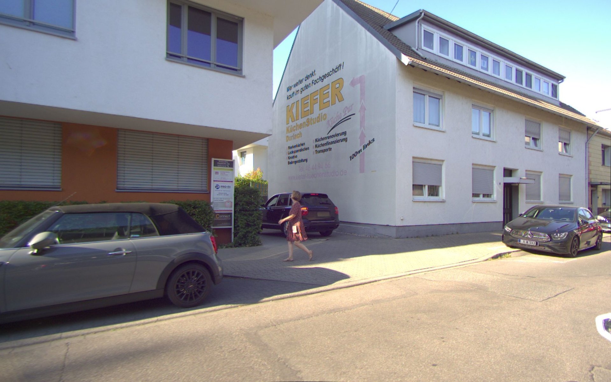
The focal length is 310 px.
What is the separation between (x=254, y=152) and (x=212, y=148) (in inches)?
844

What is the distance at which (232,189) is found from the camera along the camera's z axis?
9.44 metres

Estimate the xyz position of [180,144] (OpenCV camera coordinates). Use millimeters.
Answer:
(-3664, -1367, 9029)

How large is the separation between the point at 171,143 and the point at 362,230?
25.0 feet

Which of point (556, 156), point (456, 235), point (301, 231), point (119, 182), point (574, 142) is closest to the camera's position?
point (301, 231)

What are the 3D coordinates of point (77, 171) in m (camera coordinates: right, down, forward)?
(-5.65, -0.51, 7.67)

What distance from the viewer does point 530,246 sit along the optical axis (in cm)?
991

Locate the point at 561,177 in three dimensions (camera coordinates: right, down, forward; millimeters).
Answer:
(15423, -913, 19071)

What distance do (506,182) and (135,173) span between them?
16759 millimetres

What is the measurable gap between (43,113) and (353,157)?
10.2 m

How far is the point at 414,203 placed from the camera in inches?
473

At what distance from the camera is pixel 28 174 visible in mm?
7300

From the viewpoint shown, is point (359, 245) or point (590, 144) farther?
point (590, 144)

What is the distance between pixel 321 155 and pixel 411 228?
5.65 meters

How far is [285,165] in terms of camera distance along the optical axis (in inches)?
734

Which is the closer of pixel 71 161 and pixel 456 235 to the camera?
pixel 71 161

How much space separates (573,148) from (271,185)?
19.3m

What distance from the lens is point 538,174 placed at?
17.4 m

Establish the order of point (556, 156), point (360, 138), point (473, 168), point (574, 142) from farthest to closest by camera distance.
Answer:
point (574, 142)
point (556, 156)
point (473, 168)
point (360, 138)

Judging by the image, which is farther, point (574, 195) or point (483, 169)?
point (574, 195)

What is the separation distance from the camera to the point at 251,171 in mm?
28352

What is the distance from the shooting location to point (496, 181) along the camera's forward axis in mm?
15008

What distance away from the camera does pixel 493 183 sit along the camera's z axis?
15.0 meters
